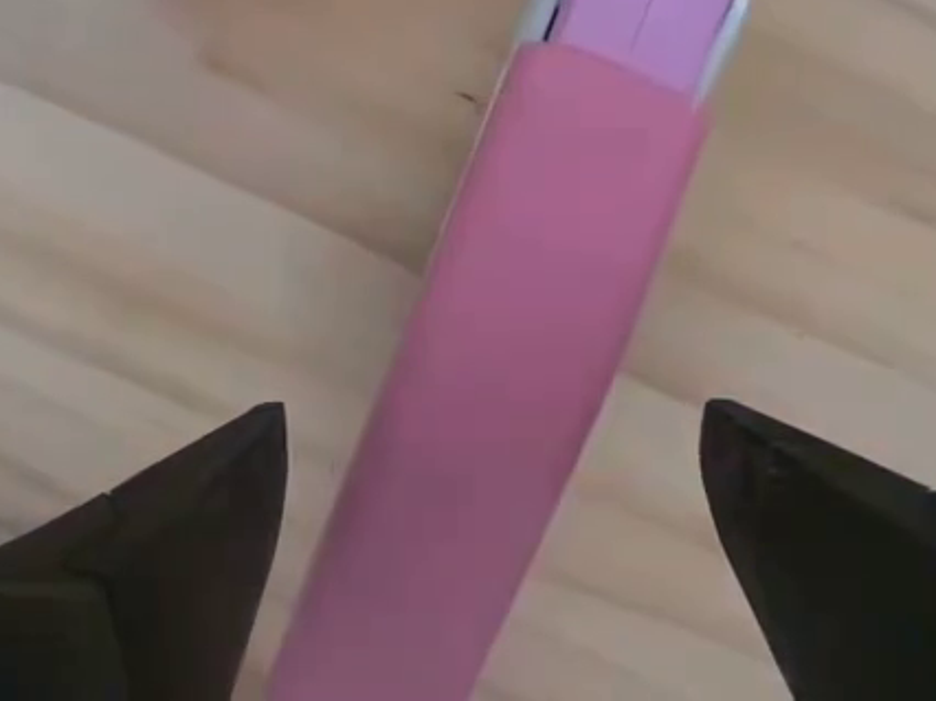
In the camera picture, the vertical way to aim at the pink stapler at column 550, row 251 is up.
The forward offset of the pink stapler at column 550, row 251 from the gripper's fingertips along the gripper's pointing direction is 6 millimetres.
The TCP must translate sideways to align with the pink stapler at column 550, row 251, by 7 millimetres to the right.
